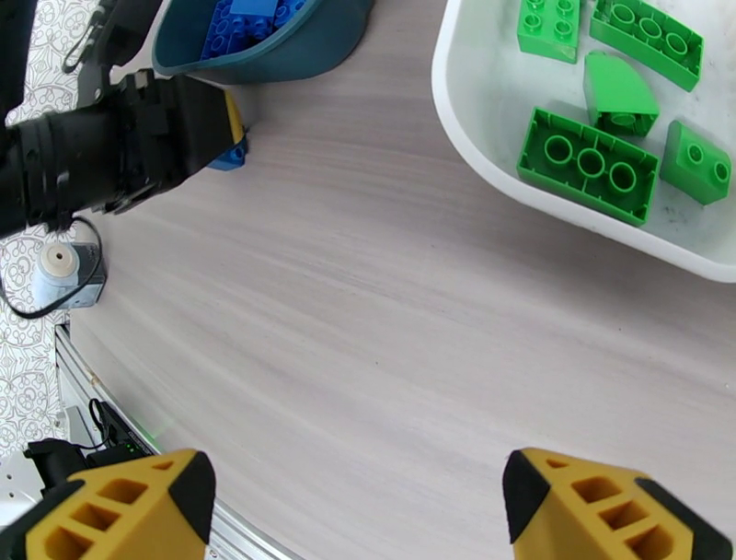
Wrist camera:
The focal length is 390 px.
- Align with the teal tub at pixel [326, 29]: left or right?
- left
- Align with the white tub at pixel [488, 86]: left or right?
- right
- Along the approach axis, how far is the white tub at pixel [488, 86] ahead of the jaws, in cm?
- 13.5 cm
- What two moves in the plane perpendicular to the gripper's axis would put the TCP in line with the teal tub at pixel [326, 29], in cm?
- left by 2.3 cm; up by 12.4 cm
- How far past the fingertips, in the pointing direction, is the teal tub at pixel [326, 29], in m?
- 0.151 m
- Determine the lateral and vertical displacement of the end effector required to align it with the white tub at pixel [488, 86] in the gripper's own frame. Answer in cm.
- right by 5.9 cm; up by 9.5 cm
